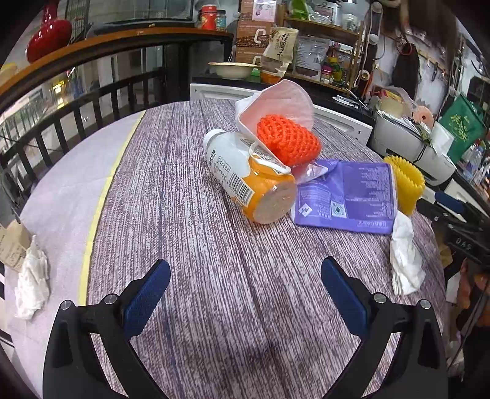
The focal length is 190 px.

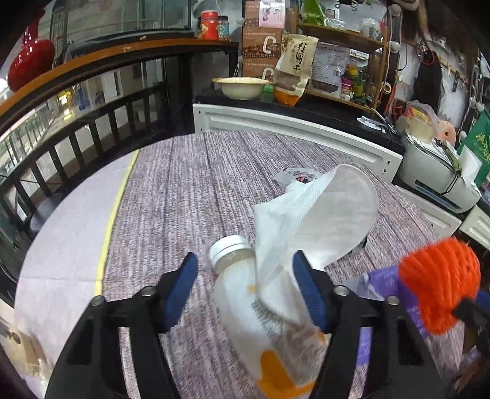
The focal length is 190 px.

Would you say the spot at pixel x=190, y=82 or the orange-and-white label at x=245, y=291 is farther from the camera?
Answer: The spot at pixel x=190, y=82.
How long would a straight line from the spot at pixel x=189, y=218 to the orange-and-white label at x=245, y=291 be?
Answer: Around 5.8 in.
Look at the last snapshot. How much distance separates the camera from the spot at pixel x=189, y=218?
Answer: Around 9.5 in.
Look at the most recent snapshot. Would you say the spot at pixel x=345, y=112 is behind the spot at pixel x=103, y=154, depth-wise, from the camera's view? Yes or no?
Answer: No.
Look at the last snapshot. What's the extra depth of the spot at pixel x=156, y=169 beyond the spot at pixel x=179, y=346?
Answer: Around 7.6 in.
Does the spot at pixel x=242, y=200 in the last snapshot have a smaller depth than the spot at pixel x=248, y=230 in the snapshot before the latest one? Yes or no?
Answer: No.
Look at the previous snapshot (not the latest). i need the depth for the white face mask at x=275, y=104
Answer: Around 7.5 in.
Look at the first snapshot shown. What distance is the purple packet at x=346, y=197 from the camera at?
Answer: Around 8.6 in.
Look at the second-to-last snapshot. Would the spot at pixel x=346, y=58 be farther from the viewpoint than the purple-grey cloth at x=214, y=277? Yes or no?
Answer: Yes.
